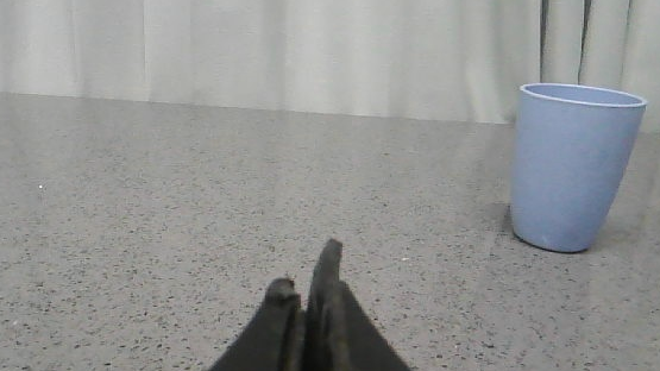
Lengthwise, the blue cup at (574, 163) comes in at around 0.122 m.
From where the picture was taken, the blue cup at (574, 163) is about 0.373 m away.
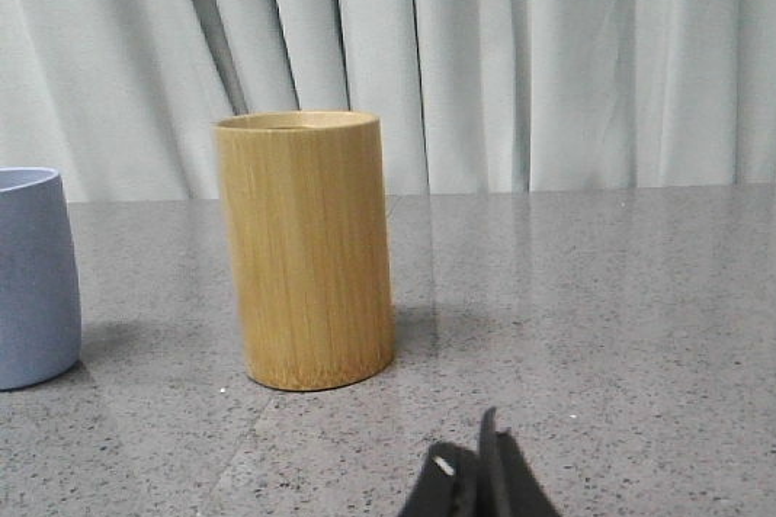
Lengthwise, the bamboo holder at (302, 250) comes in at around 0.150 m.
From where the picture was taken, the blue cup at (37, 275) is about 0.364 m away.
